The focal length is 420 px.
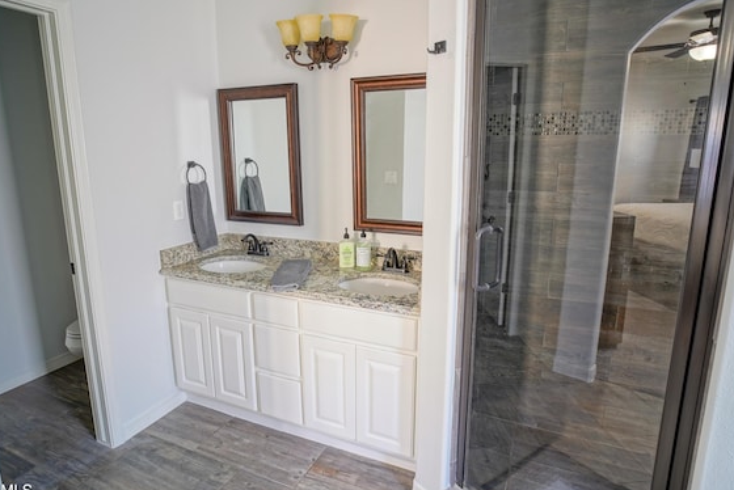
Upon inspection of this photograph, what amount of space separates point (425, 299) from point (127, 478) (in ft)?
5.44

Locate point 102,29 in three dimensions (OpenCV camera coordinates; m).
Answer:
(-1.24, -1.02, 1.96)

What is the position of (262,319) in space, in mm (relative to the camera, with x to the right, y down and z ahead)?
(-531, 375, 2156)

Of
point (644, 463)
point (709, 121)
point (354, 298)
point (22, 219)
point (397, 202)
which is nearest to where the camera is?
point (709, 121)

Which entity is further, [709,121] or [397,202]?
[397,202]

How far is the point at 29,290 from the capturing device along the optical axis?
279cm

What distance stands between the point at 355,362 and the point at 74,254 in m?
1.44

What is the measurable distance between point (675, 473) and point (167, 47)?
9.15 feet

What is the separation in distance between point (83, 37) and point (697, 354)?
8.40 ft

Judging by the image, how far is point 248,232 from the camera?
2.79 meters

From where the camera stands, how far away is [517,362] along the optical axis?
187cm

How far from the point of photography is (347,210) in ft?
8.03

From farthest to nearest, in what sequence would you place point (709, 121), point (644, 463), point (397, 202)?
point (397, 202) > point (644, 463) > point (709, 121)

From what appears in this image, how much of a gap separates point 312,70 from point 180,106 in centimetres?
80

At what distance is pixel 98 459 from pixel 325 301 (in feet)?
4.63

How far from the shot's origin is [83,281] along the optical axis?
2.03m

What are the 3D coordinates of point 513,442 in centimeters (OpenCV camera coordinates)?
(62, 84, 184)

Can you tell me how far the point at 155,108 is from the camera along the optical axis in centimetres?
226

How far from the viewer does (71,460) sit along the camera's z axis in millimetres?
2116

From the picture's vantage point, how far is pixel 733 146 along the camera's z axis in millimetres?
965

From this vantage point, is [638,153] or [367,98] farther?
[367,98]

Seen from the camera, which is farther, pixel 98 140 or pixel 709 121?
pixel 98 140

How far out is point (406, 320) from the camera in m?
1.84
